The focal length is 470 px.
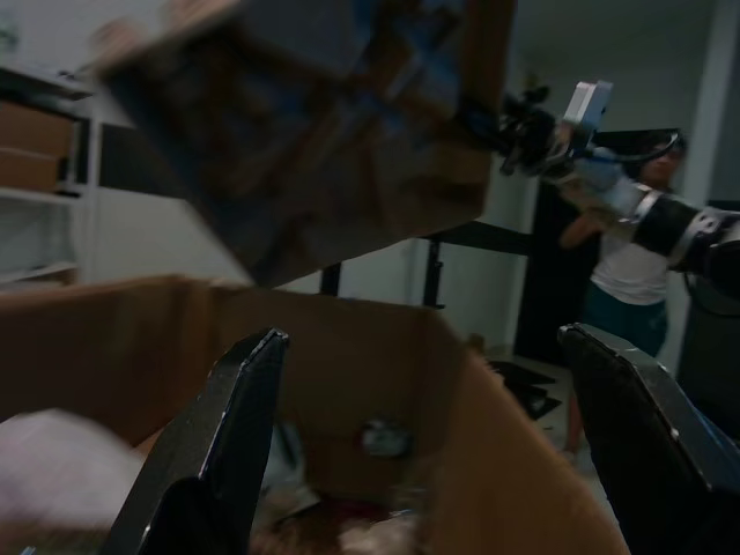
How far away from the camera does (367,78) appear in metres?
0.330

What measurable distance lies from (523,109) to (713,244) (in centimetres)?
21.3

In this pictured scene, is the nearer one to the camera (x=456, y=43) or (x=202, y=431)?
(x=202, y=431)

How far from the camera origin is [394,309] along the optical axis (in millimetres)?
500

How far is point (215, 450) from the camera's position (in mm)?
68

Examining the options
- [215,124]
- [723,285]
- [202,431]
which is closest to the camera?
[202,431]

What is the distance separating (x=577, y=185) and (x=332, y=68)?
0.860 feet

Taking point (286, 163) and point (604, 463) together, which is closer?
point (604, 463)

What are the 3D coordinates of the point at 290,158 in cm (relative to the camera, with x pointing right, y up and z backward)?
(-6.1, 8.7, -34.6)

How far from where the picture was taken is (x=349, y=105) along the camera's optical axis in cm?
33.6

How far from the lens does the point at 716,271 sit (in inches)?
16.67

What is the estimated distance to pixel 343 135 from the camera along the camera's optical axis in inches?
13.77

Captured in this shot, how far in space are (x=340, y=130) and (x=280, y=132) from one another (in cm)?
4.5

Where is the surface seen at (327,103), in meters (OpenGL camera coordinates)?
(-0.033, 0.122, -0.331)

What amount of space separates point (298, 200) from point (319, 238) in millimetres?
47

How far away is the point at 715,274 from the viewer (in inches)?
16.76

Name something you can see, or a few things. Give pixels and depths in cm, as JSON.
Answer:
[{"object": "flat carton", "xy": [325, 128], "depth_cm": 34.0}]

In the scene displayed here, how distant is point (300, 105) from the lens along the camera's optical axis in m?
0.325
